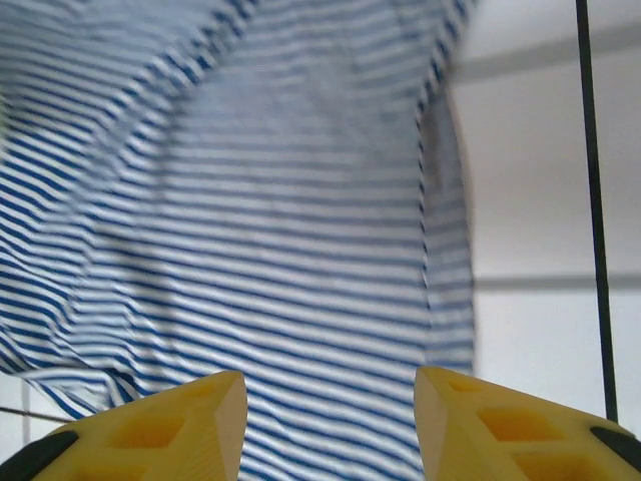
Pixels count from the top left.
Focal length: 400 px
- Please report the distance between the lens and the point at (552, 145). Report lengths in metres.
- Approximately 0.170 m.
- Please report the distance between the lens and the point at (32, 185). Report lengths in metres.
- Approximately 0.321 m.
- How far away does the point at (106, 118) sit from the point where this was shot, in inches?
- Approximately 11.3 in.
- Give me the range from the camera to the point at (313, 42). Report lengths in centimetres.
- Approximately 21.8 cm.
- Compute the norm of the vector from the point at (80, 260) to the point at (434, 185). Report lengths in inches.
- Approximately 10.2 in.
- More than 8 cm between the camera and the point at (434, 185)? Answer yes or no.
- Yes.
